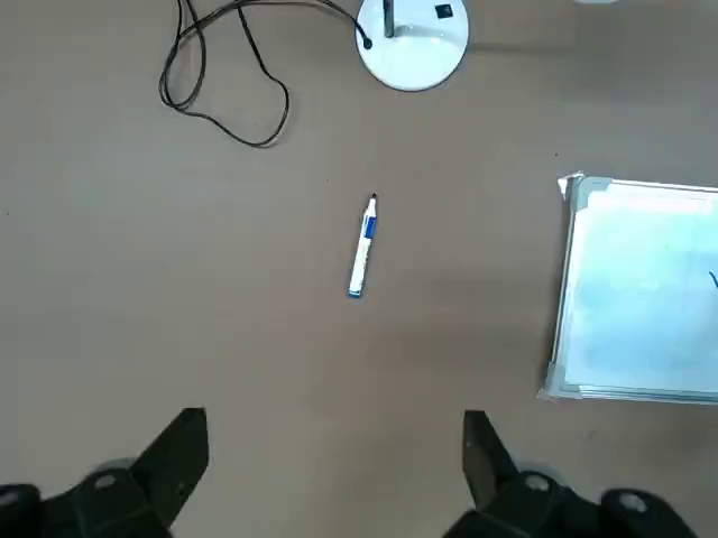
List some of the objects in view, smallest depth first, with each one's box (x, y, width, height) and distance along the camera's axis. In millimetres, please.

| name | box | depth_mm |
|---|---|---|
| white round lamp base | [356, 0, 113, 91] | 533 |
| black cable | [158, 0, 214, 148] | 536 |
| white marker pen | [348, 194, 29, 104] | 565 |
| small whiteboard | [543, 175, 175, 227] | 581 |

